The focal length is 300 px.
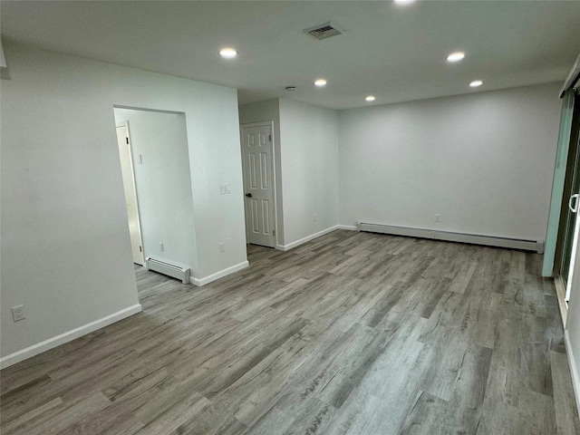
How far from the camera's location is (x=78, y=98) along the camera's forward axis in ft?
8.62

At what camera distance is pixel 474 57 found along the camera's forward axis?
295cm

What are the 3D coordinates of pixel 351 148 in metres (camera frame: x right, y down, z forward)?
(1.26, -1.42, 6.22)

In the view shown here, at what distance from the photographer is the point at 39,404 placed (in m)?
2.00

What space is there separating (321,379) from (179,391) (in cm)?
97

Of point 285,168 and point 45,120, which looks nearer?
point 45,120

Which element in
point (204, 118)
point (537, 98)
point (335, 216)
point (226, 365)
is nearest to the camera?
point (226, 365)

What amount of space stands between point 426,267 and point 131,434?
374cm

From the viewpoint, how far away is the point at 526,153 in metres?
4.57

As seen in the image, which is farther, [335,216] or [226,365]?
[335,216]

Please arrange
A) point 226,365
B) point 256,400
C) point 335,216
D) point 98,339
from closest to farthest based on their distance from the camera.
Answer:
point 256,400, point 226,365, point 98,339, point 335,216

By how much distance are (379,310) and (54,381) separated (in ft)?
9.09

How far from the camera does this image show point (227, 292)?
362 cm

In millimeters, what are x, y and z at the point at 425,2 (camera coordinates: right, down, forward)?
(823, -1308, 1842)

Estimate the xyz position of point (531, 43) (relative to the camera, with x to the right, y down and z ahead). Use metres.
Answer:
(2.08, -1.49, 2.61)

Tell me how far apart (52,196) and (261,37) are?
215cm

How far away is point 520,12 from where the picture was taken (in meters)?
2.01

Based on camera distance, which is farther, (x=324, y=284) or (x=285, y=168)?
(x=285, y=168)

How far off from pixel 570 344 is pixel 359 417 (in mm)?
1747

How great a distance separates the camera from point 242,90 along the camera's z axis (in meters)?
4.09

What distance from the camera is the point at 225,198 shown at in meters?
4.03

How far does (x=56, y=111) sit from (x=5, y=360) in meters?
2.02

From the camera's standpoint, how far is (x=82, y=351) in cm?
256
